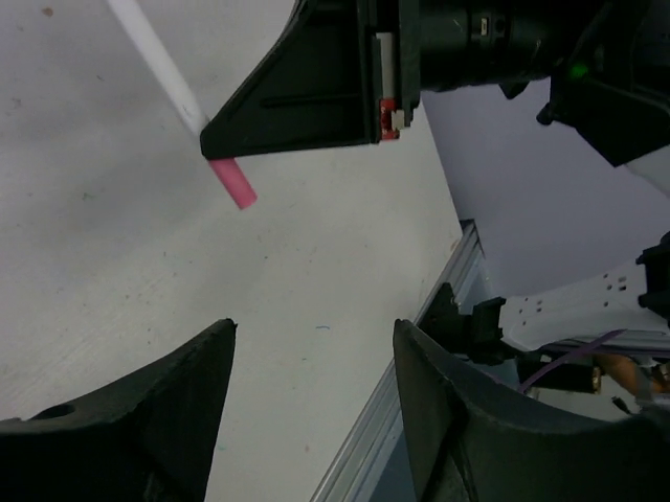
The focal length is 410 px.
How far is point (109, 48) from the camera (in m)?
0.303
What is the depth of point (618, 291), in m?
0.396
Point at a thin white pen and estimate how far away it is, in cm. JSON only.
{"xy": [157, 52], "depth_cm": 17.3}
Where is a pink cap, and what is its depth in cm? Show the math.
Pixel: (232, 183)
Opposite edges: (220, 160), (249, 206)
Apparent span = √((249 - 220)² + (206 - 160)²) = 54 px
Actual span ≈ 2.6 cm
Depth = focal length × actual span / apparent span = 410 × 2.6 / 54 = 19.7 cm
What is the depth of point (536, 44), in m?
0.209
